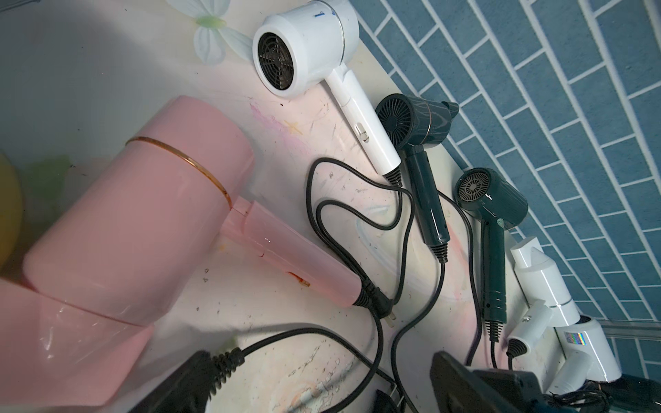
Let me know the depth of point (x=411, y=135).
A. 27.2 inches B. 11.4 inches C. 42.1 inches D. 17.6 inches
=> B
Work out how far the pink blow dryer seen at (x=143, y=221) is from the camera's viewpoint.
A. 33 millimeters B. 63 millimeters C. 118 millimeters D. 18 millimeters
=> C
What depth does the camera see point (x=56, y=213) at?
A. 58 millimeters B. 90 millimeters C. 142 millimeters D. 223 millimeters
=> C
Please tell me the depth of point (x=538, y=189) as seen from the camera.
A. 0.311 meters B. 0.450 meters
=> B
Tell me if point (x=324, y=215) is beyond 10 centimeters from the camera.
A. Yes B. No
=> A
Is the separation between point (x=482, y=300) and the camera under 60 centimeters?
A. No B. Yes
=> B
